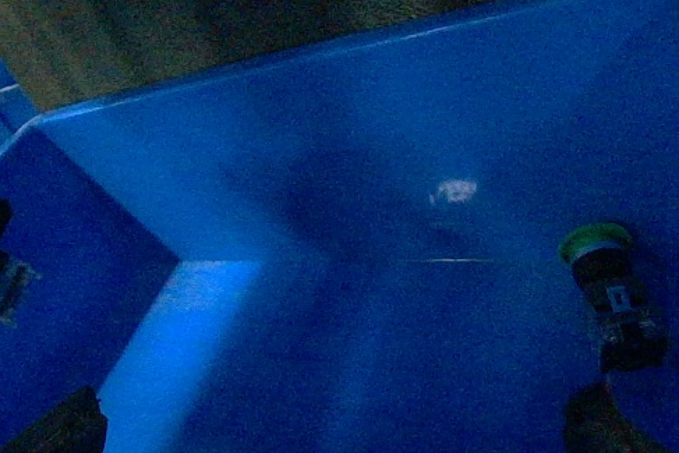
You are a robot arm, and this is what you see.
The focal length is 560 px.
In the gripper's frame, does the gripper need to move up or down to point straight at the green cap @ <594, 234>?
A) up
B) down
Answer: B) down
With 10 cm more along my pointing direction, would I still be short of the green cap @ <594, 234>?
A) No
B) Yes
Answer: B) Yes
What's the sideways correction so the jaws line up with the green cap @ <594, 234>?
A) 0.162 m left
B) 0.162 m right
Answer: B) 0.162 m right
